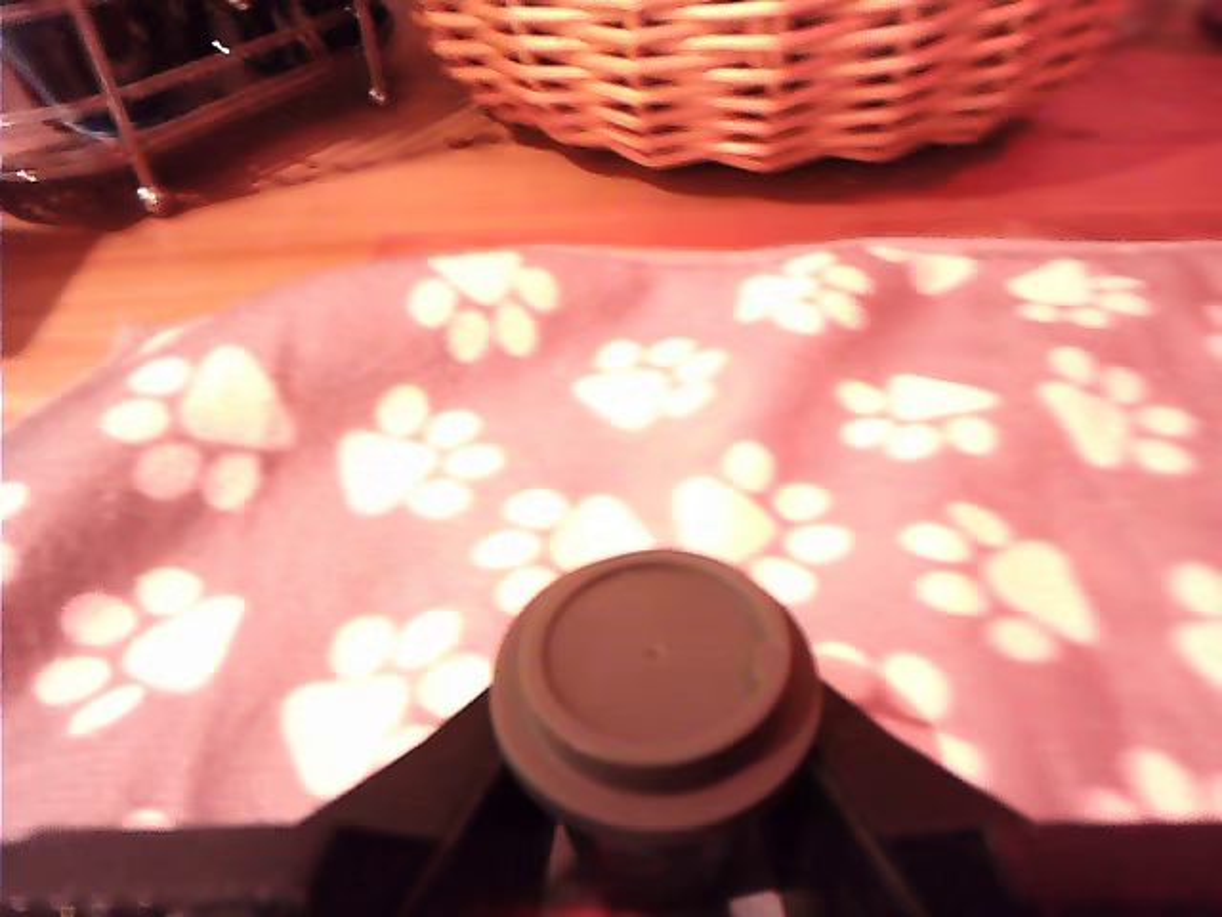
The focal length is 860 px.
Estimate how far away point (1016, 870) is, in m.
0.05
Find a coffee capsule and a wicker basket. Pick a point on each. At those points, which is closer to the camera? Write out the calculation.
Coffee capsule: pixel (650, 684), depth ≈ 8.6 cm
Wicker basket: pixel (764, 79), depth ≈ 21.8 cm
Compare the depths: 8.6 < 21.8
Closer to the camera: coffee capsule
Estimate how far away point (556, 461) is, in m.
0.17
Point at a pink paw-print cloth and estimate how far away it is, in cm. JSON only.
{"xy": [631, 409], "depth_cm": 18.1}
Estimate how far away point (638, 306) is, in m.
0.20
